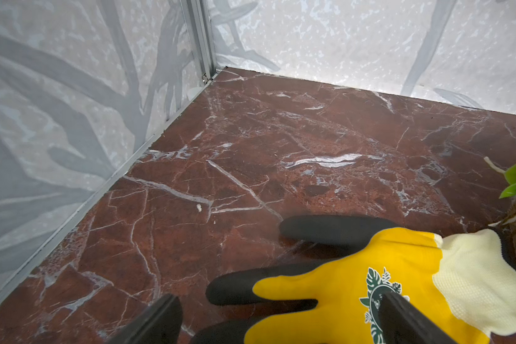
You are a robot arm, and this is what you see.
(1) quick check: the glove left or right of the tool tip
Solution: I'd say right.
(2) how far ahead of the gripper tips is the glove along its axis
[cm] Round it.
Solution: Around 5 cm forward.
